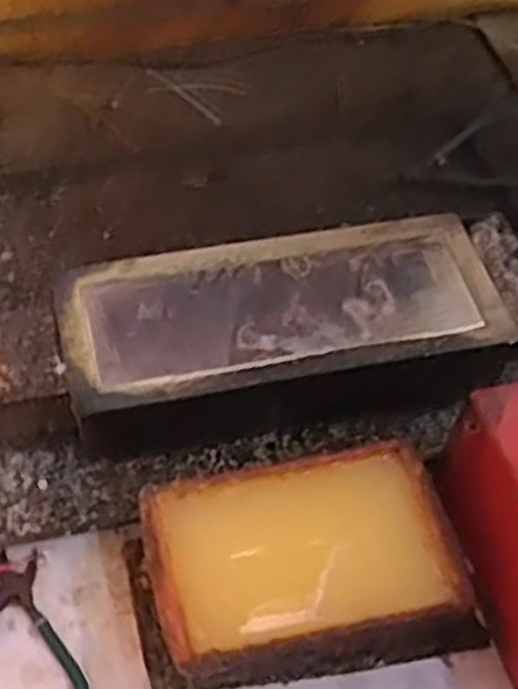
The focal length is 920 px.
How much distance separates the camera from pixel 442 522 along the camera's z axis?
623mm

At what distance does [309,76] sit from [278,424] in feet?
1.660

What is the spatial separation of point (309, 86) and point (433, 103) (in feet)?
0.460

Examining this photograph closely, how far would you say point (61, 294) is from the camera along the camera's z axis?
0.709m

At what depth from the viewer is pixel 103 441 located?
70.7 centimetres

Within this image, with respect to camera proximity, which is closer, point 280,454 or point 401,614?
point 401,614

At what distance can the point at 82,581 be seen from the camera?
64.7 centimetres

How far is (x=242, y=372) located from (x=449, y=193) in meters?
0.360

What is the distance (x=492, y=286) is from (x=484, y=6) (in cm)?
56.4

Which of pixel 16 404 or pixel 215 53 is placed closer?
pixel 16 404

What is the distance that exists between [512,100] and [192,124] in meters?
0.356

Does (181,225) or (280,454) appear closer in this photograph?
(280,454)

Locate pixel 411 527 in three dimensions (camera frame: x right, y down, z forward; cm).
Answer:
(10.4, 12.5, 62.9)

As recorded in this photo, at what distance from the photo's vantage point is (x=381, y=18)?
44.55 inches

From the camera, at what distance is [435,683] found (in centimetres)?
61.0

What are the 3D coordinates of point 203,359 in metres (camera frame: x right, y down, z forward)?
(-0.042, 0.011, 0.682)

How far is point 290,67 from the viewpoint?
42.06 inches

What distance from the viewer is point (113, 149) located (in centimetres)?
94.8

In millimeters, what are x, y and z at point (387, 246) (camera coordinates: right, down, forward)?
(104, -79, 762)

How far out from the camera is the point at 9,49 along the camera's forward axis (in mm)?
1039

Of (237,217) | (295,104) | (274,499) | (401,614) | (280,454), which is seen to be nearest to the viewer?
(401,614)

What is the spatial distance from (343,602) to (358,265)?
10.98 inches

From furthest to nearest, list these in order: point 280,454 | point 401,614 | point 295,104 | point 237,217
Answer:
1. point 295,104
2. point 237,217
3. point 280,454
4. point 401,614
